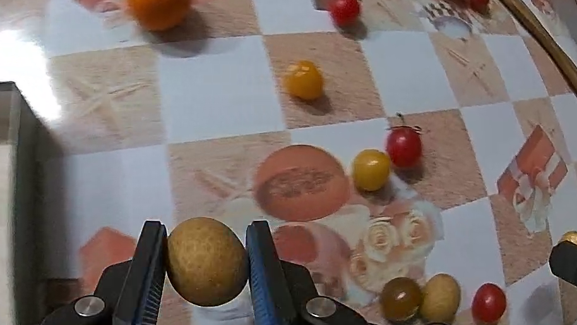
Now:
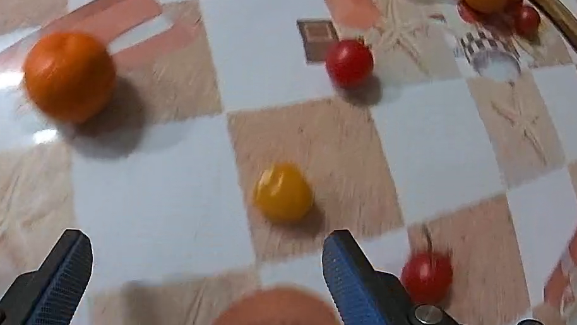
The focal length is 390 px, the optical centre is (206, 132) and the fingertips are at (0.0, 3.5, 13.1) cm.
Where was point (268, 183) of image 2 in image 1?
[295, 70]
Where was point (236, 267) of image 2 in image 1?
[272, 131]
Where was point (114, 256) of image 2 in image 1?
[187, 121]
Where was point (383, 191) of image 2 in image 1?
[369, 92]
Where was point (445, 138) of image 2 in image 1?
[412, 67]
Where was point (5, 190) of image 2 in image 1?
[100, 76]
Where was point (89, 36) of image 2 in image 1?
out of view
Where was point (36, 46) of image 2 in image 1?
out of view
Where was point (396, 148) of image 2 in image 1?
[377, 68]
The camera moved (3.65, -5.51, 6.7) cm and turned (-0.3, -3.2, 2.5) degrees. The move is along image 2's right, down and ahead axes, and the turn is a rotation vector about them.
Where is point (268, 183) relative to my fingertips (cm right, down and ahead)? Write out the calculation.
In image 1: (295, 70)
Lens distortion: small
Without the rotation = (295, 70) rotated by (0.3, 3.2, -2.5) degrees = (315, 63)
Parallax in y = 63 - 183 = -120 px
Pixels from centre = 63 - 132 = -69 px
Depth = (focal length * move down - pixels from centre * move ahead) / parallax = (390 * (-5.51) - (-69) * 6.7) / (-120) = (-2148.9 - (-462.3)) / (-120) = -1686.6 / (-120) = 14.1 cm
Right of the camera = (x - centre x) * depth / focal length = (268 - 206) * 14.1 / 390 = 2.2 cm
Down from the camera = (y - centre y) * depth / focal length = (183 - 132) * 14.1 / 390 = 1.8 cm
Offset = (right, down, depth) - fingertips = (2.2, 1.8, 14.1) - (0.0, 3.5, 13.1) = (2.2, -1.7, 1.0) cm
Is that point where the fingertips would close? maybe
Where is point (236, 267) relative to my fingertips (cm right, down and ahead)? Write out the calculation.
In image 1: (272, 131)
Lens distortion: small
Without the rotation = (272, 131) rotated by (0.3, 3.2, -2.5) degrees = (294, 126)
Parallax in y = 126 - 267 = -141 px
Pixels from centre = 126 - 132 = -6 px
Depth = (focal length * move down - pixels from centre * move ahead) / parallax = (390 * (-5.51) - (-6) * 6.7) / (-141) = (-2148.9 - (-40.2)) / (-141) = -2108.7 / (-141) = 15.0 cm
Right of the camera ~ 1.2 cm
Down from the camera ~ 5.4 cm
Offset = (right, down, depth) - fingertips = (1.2, 5.4, 15.0) - (0.0, 3.5, 13.1) = (1.2, 1.9, 1.9) cm
Is that point where the fingertips would close? no
